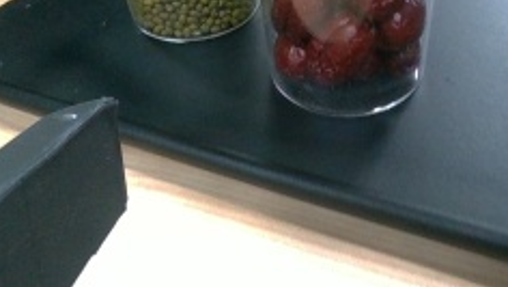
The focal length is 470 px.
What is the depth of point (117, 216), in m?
0.087
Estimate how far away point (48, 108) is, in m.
0.181
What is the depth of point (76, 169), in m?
0.074
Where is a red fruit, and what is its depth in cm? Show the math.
Location: (401, 26)
Endpoints: (382, 46), (424, 6)
Apparent size = √((424 - 382)² + (46 - 6)²) = 58 px
Physical size ≈ 2.0 cm
Distance = focal length · physical size / apparent size = 470 · 2.0 / 58 = 16.2 cm
